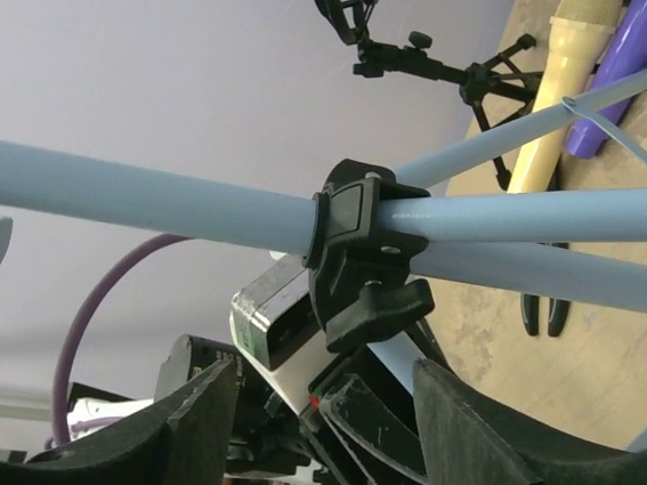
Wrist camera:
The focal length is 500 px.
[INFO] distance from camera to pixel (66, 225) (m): 0.692
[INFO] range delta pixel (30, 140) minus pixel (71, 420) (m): 0.168
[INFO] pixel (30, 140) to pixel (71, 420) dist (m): 0.369
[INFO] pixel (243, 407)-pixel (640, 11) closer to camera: pixel (243, 407)
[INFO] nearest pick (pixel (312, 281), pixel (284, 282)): pixel (312, 281)
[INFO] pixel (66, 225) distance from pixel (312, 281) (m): 0.648
